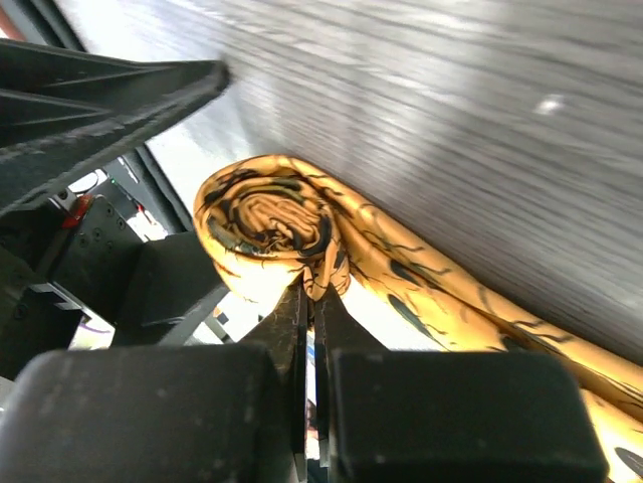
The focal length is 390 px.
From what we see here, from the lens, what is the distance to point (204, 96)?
0.129 meters

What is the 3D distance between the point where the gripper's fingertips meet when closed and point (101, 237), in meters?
0.107

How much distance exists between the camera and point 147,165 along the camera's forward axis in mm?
322

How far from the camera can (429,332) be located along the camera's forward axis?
4.56 inches

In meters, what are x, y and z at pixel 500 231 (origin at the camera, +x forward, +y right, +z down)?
(0.091, 0.041, -0.002)

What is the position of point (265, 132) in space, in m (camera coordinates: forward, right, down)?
(0.144, -0.021, -0.040)

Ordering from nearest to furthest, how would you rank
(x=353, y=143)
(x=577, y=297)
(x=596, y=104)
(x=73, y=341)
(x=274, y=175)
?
1. (x=596, y=104)
2. (x=577, y=297)
3. (x=353, y=143)
4. (x=274, y=175)
5. (x=73, y=341)

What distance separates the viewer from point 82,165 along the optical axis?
0.116 meters

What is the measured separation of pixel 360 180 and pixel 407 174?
21 millimetres

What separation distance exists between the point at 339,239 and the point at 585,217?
69 mm

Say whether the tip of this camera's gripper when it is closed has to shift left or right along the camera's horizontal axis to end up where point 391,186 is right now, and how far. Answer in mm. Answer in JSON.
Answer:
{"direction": "right", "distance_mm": 22}

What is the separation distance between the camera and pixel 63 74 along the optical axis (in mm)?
134

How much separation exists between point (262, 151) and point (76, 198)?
0.301 ft

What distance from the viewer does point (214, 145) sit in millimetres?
194

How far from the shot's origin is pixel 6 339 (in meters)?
0.145

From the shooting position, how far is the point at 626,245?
70mm

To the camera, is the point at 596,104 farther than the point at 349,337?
No

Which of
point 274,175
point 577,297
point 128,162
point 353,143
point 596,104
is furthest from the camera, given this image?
point 128,162

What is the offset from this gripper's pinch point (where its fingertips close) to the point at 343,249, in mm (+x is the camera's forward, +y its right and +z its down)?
(-17, 10, -15)

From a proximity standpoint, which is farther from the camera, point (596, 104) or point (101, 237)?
point (101, 237)

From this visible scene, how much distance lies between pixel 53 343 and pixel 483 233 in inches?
6.81

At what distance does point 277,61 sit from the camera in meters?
0.109

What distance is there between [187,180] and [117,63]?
0.161 m

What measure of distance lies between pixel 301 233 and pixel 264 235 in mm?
12

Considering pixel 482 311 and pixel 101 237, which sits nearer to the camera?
pixel 482 311

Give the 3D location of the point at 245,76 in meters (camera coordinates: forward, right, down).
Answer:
(0.127, -0.025, -0.053)

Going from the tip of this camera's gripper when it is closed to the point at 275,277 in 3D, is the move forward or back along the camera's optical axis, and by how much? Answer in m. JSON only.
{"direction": "back", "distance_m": 0.025}
